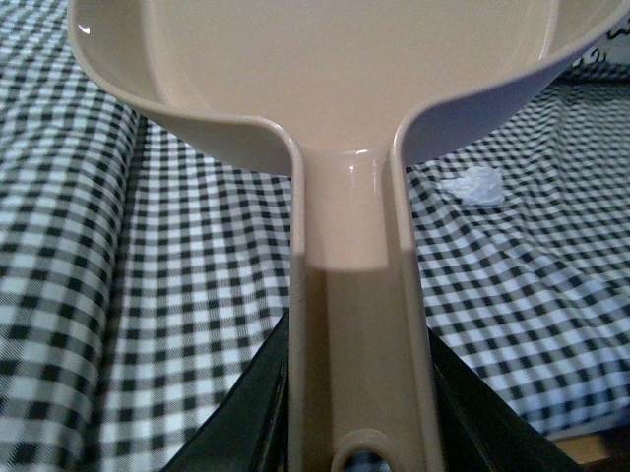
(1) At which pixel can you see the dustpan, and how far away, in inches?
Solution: (325, 59), 7.2 inches
